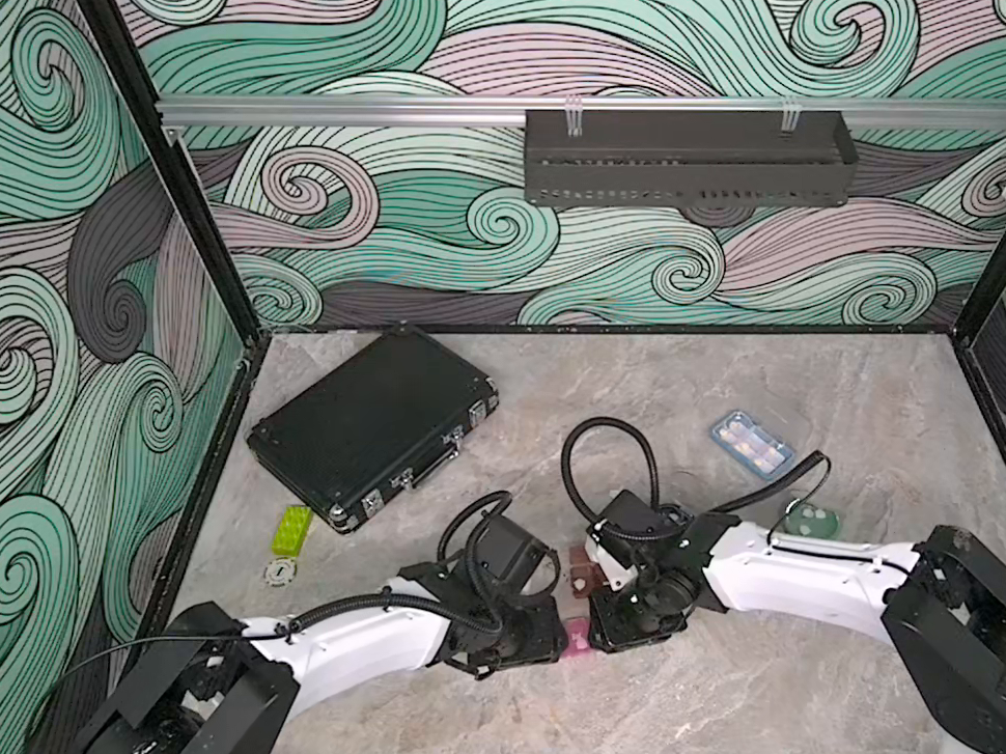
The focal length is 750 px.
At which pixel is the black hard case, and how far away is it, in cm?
(352, 441), 104.8 cm
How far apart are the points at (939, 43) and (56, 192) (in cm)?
103.7
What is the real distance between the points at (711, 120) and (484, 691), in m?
0.756
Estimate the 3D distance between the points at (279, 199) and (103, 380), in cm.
35.7
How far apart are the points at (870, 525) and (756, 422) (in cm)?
20.9
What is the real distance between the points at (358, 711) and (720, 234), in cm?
81.8
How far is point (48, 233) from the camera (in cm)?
80.7
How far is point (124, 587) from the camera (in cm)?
94.5
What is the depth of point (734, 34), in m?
0.916
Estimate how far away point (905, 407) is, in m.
1.140
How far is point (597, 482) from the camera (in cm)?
104.6
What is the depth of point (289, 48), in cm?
93.0
